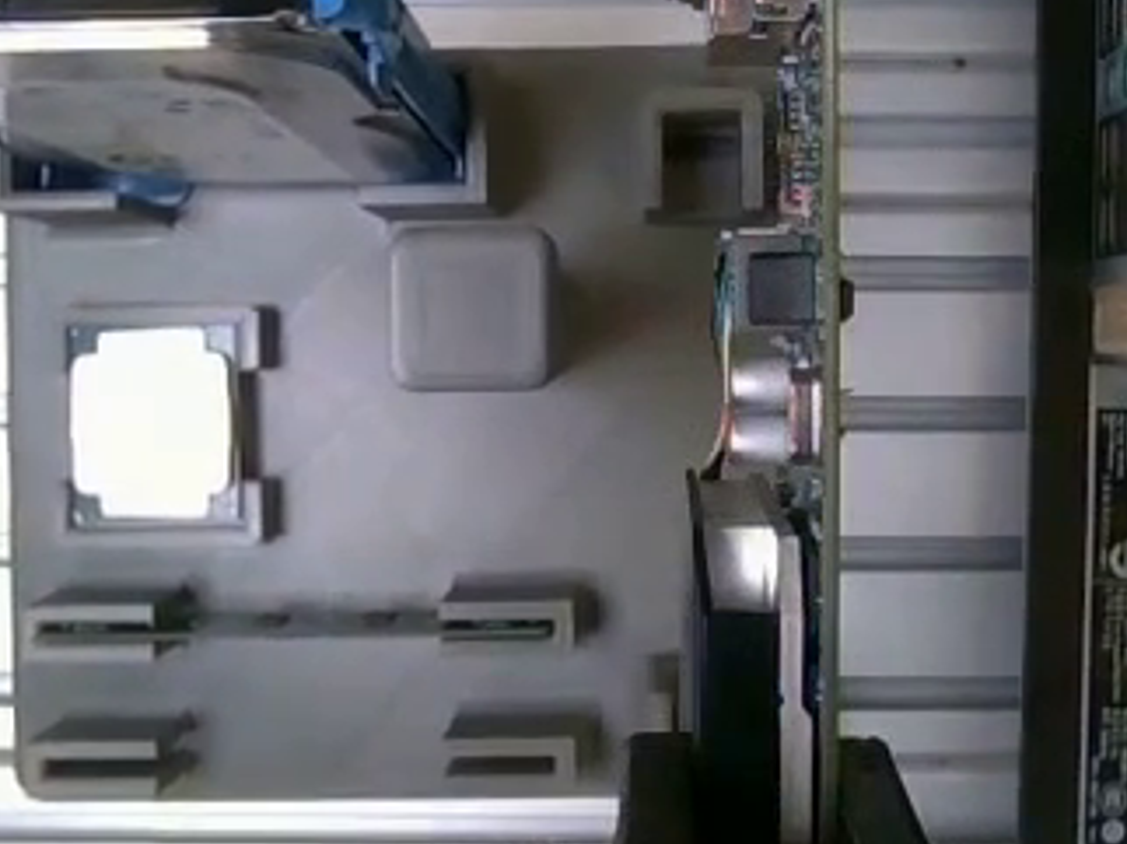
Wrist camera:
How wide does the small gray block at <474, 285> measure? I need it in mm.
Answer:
28 millimetres or so.
